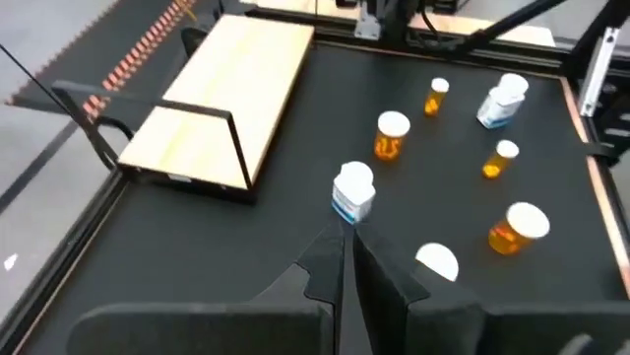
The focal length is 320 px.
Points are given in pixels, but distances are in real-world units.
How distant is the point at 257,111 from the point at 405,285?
0.47 meters

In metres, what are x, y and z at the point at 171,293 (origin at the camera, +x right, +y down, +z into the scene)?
(-0.180, 0.138, 0.391)

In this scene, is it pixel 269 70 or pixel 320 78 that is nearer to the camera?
pixel 269 70

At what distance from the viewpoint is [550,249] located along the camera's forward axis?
0.43m

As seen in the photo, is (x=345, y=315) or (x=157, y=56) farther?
(x=157, y=56)

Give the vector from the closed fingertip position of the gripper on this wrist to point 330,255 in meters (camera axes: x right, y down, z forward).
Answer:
(-0.007, -0.001, -0.034)

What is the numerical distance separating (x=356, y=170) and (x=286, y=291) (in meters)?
0.34

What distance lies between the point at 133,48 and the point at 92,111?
0.56 metres

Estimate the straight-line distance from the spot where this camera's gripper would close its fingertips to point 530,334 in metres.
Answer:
0.08

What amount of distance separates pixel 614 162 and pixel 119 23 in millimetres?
2690

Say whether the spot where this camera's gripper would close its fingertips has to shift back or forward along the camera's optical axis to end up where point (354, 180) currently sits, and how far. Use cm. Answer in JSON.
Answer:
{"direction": "forward", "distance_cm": 28.0}

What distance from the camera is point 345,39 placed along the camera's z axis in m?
0.67

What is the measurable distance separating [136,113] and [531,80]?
176.3cm

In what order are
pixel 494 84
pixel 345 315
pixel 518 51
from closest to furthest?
pixel 345 315
pixel 494 84
pixel 518 51

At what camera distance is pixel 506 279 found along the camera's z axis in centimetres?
40.8

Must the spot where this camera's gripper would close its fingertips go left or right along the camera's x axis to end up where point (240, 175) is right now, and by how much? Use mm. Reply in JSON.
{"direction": "left", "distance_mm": 115}

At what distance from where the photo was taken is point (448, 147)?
52.9cm

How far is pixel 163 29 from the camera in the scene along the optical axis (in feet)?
6.96

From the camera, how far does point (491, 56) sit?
0.64m

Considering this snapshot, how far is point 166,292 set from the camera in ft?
1.28

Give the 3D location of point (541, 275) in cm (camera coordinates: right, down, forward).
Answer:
(29.2, 12.3, 41.1)

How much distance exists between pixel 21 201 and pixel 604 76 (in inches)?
82.38

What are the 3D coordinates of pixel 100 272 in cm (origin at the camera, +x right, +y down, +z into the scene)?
(-27.6, 11.7, 40.3)

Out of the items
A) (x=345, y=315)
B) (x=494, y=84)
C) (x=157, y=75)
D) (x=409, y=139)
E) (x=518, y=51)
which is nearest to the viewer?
(x=345, y=315)

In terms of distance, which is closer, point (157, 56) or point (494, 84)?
point (494, 84)

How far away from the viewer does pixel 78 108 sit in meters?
0.36

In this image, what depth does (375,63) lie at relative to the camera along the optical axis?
25.48 inches
